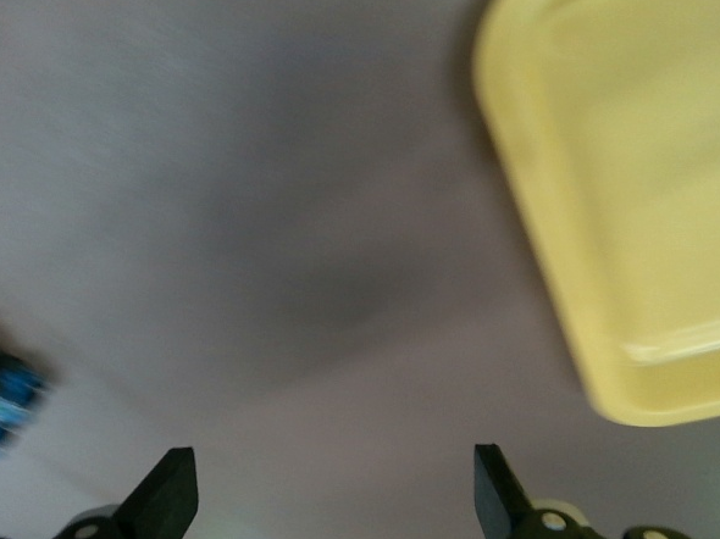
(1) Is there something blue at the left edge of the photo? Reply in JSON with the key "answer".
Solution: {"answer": "yes"}
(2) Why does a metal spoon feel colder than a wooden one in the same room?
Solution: Metal conducts heat away from your hand faster than wood does.
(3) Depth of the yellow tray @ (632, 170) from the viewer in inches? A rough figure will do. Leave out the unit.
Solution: 9
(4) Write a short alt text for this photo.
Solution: A robot gripper's dark fingers reach over a plain surface with part of a shallow container in view.
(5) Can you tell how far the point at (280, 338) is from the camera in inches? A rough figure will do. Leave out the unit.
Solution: 12
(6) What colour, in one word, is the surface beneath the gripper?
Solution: Grey
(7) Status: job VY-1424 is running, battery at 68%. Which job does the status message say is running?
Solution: The job that is running is VY-1424.
